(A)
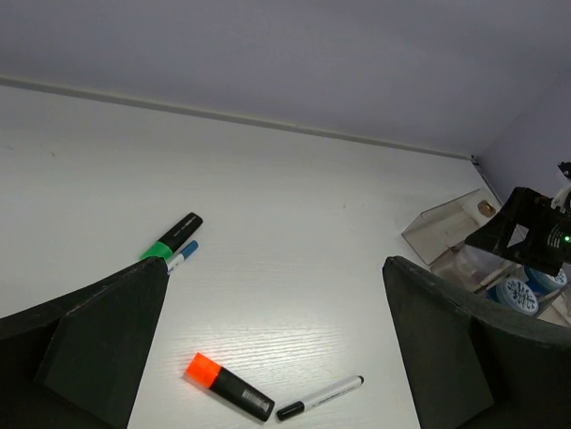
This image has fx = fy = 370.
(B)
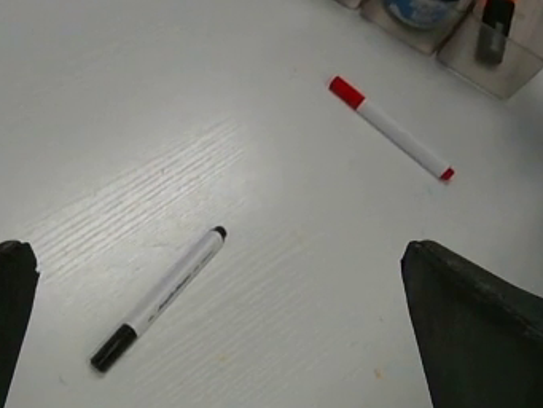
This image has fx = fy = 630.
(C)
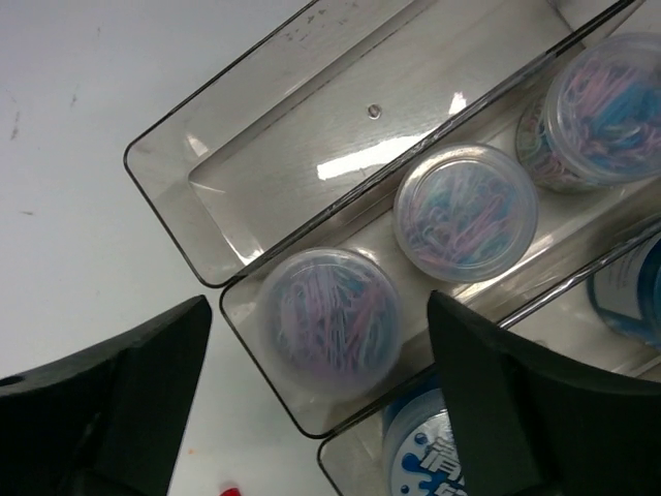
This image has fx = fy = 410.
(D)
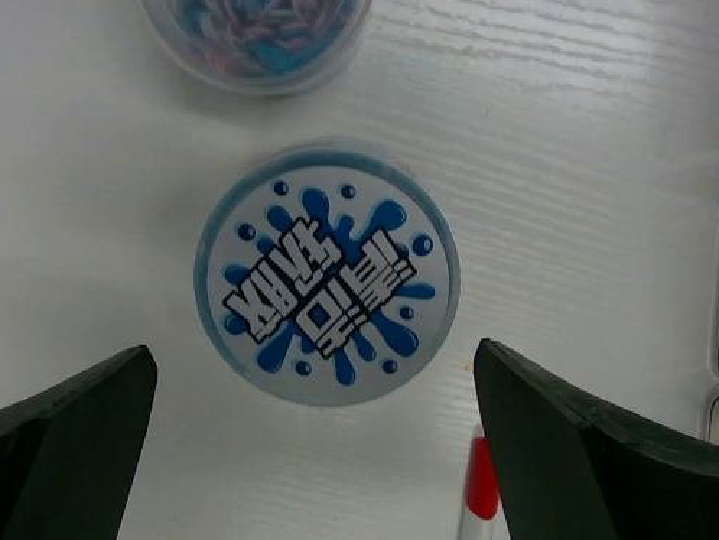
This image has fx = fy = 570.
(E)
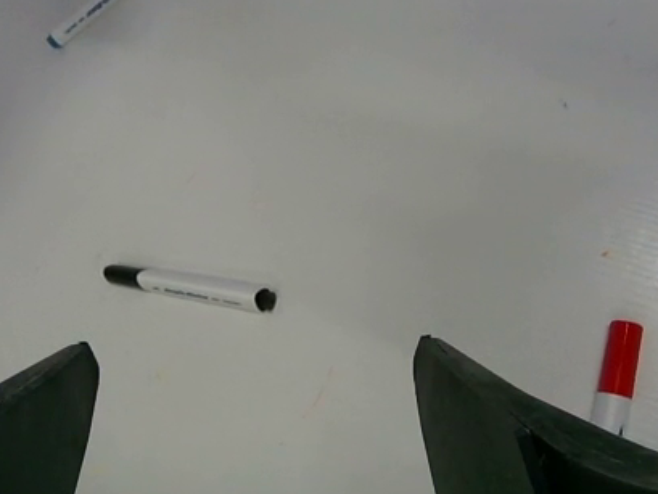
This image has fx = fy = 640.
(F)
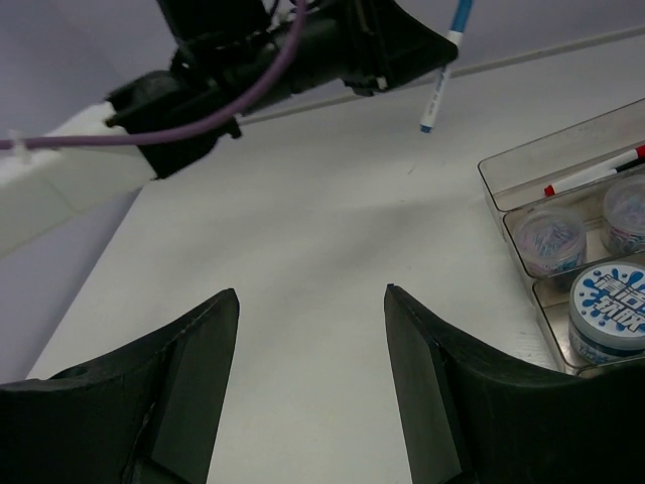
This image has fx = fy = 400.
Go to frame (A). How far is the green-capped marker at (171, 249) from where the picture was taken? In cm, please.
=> It's roughly 47.3 centimeters from the lens.
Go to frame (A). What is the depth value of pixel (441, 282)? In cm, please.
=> 10.9 centimeters or so.
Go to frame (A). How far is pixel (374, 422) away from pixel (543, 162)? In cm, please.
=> It comes to 73.6 centimeters.
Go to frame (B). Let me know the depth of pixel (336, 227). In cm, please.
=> About 46.2 centimeters.
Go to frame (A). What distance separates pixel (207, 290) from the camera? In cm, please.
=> Approximately 46.7 centimeters.
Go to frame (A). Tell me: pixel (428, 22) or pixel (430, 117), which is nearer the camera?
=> Pixel (428, 22) is in front.
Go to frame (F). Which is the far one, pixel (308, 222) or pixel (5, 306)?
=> That's pixel (5, 306).
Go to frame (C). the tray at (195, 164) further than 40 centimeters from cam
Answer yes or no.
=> No.
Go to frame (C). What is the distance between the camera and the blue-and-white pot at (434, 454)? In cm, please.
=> Depth: 15.5 centimeters.
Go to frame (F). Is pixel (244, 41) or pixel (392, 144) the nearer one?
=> Pixel (244, 41) is in front.
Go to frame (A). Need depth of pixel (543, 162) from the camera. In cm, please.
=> 83.9 centimeters.
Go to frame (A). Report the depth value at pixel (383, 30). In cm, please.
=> Looks like 65.8 centimeters.
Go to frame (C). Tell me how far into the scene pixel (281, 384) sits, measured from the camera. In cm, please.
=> Approximately 18.2 centimeters.
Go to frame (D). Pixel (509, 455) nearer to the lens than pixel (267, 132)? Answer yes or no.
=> Yes.
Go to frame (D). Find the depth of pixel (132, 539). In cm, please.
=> Looks like 23.0 centimeters.
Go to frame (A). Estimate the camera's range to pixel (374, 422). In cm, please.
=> About 43.4 centimeters from the camera.
